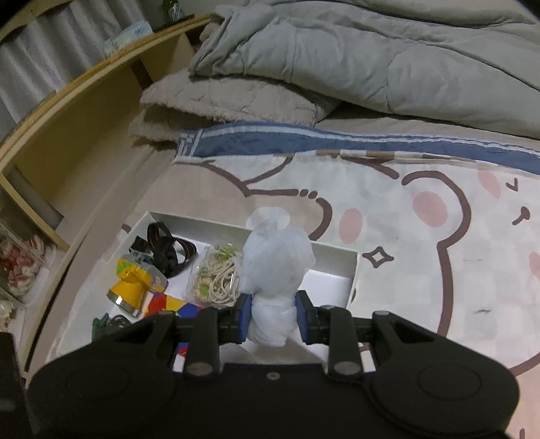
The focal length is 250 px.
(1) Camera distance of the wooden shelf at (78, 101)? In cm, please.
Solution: Its depth is about 54cm.
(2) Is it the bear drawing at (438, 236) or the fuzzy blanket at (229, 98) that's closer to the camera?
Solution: Going with the bear drawing.
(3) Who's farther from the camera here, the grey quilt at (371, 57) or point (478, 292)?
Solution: The grey quilt at (371, 57).
